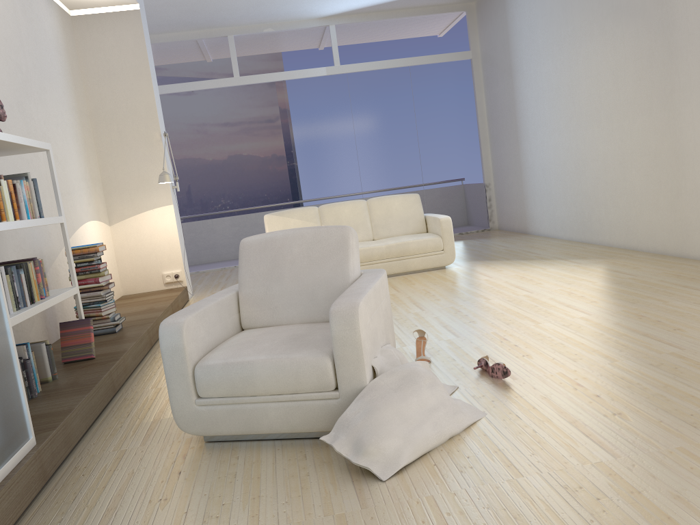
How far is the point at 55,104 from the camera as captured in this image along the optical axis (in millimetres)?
5455

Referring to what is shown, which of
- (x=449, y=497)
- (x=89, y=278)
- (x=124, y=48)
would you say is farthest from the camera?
(x=124, y=48)

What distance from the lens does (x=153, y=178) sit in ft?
21.9

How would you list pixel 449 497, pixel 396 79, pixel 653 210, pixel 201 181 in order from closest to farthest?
1. pixel 449 497
2. pixel 653 210
3. pixel 396 79
4. pixel 201 181

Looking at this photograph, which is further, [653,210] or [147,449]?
[653,210]

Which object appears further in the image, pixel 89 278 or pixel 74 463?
pixel 89 278

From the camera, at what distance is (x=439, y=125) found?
9.64 metres

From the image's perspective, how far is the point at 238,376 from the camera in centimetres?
258

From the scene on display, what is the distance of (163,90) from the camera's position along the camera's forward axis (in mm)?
9021

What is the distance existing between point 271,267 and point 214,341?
0.49 m

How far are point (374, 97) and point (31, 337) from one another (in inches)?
260

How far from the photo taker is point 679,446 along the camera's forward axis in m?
2.11

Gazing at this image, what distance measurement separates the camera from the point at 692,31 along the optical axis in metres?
4.94

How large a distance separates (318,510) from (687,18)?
5003 mm

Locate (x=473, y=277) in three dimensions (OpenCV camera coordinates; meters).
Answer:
(1.20, 0.14, 5.91)

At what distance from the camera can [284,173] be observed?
1630cm

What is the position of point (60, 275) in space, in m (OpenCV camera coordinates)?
(-2.37, 0.10, 4.96)

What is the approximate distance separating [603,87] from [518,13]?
229cm

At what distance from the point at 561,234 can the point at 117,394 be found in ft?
19.4

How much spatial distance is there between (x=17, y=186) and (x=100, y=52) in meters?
3.67

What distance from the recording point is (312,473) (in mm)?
2282

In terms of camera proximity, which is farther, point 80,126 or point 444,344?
point 80,126

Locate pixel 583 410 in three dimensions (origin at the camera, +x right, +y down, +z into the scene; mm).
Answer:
(968, 614, 2515)
